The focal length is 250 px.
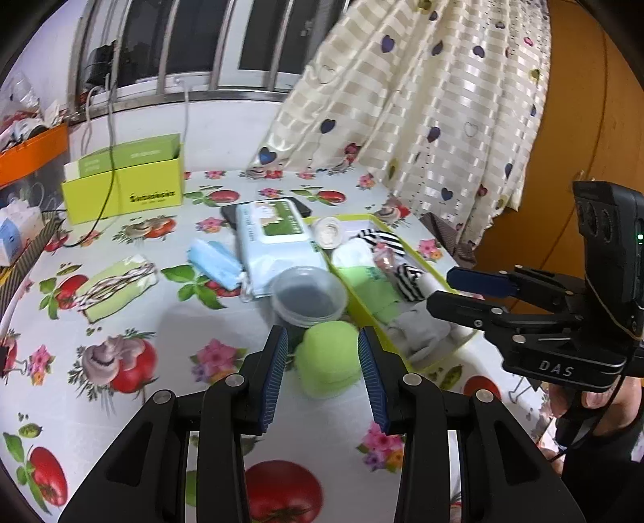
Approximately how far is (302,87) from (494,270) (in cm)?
100.8

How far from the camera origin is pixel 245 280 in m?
0.272

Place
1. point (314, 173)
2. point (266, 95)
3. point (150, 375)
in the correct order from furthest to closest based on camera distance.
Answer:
point (314, 173), point (266, 95), point (150, 375)

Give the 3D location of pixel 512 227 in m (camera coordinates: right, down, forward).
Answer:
(0.797, -0.179, 0.785)

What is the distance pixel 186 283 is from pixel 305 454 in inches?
9.30

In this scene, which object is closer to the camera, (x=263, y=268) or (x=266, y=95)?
(x=263, y=268)

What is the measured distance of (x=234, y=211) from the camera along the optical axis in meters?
0.410

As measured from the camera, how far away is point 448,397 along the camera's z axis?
70 mm

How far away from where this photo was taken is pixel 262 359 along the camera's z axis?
9.1 centimetres

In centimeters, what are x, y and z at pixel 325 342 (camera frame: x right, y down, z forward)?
(0.4, 5.6, 18.7)

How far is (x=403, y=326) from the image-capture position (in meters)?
0.246

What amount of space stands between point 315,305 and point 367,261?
12.8cm

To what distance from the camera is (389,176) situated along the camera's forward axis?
70.2 centimetres

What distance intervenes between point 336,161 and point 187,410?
0.691 metres

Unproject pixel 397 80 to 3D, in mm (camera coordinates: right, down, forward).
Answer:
(200, -490, 477)

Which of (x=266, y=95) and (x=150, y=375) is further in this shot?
(x=266, y=95)

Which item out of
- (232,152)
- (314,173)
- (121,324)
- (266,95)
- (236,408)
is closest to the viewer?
(236,408)

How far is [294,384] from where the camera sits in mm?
214

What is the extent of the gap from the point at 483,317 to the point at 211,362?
0.747 ft

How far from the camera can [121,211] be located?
0.358m

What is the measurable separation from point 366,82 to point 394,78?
99mm

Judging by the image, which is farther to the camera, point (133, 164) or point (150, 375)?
point (133, 164)

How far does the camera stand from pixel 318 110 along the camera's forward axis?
1.672 feet
